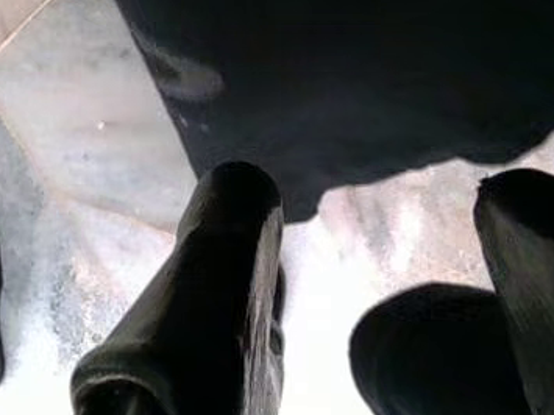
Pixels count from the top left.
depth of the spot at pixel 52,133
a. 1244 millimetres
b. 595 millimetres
b
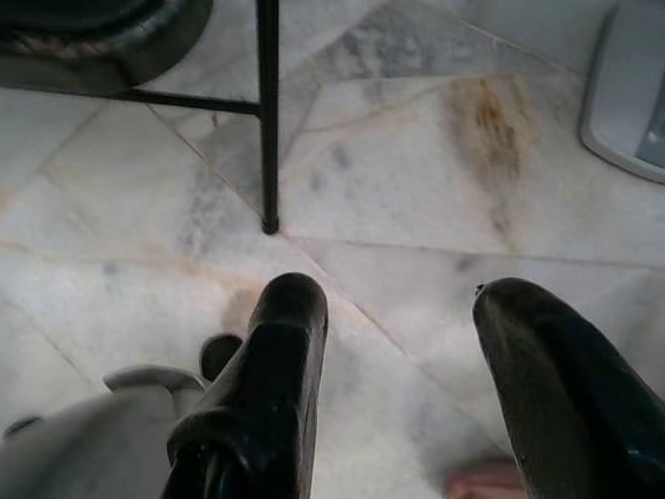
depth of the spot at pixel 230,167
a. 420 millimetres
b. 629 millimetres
b
